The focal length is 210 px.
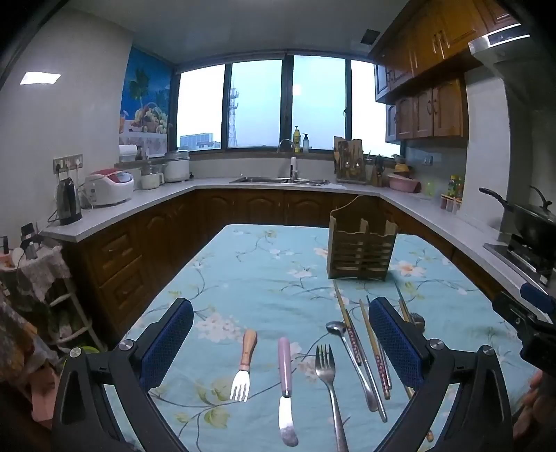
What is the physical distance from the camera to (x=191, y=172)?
206.6cm

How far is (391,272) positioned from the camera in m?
0.46

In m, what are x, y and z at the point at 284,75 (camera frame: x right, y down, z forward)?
(0.040, -1.677, 1.749)

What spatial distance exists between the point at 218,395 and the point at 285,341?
123 mm

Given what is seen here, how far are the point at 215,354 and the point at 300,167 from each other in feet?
6.16

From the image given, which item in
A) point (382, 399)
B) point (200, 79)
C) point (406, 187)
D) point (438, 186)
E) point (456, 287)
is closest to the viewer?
point (382, 399)

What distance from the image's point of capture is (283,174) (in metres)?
1.97

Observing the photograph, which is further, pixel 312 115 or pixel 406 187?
pixel 312 115

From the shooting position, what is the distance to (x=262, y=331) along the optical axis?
298 mm

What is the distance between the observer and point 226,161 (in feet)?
6.56

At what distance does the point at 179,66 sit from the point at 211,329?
2.79 meters

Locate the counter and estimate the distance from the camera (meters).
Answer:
(243, 250), 0.555 meters

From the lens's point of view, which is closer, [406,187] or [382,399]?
[382,399]

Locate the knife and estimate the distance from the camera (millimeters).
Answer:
(285,379), 220 millimeters

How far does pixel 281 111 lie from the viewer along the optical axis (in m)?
1.90

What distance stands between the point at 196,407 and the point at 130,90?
2229 mm

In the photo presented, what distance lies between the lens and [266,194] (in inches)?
59.42

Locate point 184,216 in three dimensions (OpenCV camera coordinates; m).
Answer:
(-0.707, -0.161, 1.473)

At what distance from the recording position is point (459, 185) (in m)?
1.04
